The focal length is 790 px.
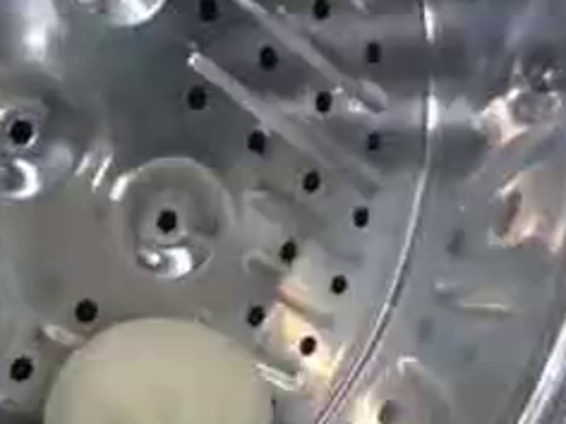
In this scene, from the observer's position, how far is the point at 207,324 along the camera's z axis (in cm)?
23.2

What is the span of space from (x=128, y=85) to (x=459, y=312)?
0.393 feet

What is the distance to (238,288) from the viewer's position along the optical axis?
0.239 m

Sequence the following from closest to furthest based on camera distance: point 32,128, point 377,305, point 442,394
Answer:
point 32,128
point 442,394
point 377,305

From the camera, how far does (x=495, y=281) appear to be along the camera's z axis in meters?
0.244

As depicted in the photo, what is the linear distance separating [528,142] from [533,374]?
0.068 meters

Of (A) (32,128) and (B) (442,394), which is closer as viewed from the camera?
(A) (32,128)

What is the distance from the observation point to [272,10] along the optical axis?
0.786 ft

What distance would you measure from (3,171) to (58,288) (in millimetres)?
35

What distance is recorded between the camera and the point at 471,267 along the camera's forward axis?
0.253 m

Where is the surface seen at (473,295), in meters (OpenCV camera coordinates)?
(0.055, 0.026, 0.247)

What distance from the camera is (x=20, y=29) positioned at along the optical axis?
194mm

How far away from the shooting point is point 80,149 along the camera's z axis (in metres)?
0.206

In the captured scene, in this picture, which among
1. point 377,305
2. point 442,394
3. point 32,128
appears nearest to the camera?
point 32,128

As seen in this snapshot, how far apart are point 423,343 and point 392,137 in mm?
68

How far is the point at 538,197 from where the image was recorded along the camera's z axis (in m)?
0.242

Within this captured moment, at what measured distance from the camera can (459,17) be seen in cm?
26.2

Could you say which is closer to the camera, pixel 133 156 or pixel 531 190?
pixel 133 156

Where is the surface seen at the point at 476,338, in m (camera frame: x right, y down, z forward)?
(0.054, 0.037, 0.238)

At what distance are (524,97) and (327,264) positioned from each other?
0.075 m

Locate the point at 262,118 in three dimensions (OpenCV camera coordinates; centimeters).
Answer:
(-0.7, -2.8, 24.1)

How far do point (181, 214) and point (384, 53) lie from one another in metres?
0.089

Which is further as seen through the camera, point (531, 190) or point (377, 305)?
point (377, 305)
